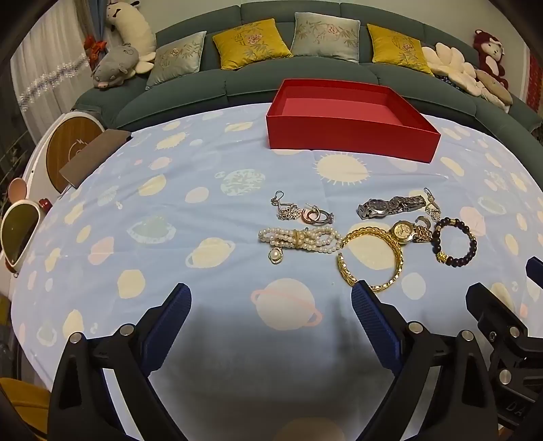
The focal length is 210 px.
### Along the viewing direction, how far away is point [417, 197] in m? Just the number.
0.188

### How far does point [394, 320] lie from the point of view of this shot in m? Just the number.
0.072

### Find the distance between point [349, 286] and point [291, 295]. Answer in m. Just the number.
0.044

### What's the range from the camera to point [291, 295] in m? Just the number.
0.149

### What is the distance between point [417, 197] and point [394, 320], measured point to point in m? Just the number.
0.172

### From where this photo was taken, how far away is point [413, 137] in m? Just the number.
0.211

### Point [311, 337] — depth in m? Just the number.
0.127

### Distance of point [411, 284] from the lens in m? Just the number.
0.140

